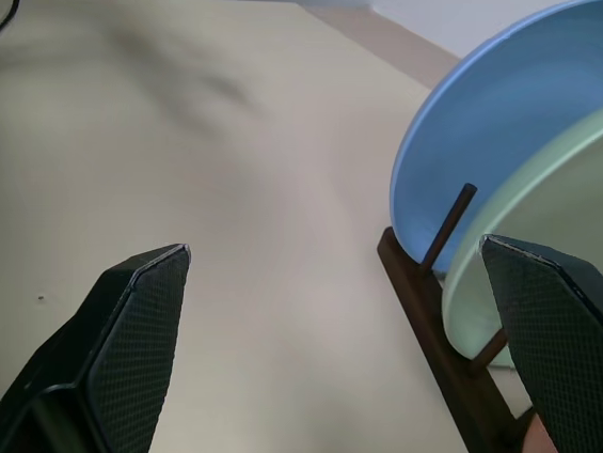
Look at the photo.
How far back from the lens is point (142, 441)? Round it.

Around 7 cm.

Which one is less deep in the scene, point (159, 329) or point (434, 264)?

Should be point (159, 329).

I want the one farther from the camera, point (203, 135) or point (535, 303).

Point (203, 135) sits farther back.

i need the depth for point (428, 357)
Round it.

The depth is 26 cm.

What's the camera depth reading for point (472, 407)? Round it.

24 cm.

Between point (434, 264) and point (142, 441), how far is it? Round it.

My estimate is 26 cm.

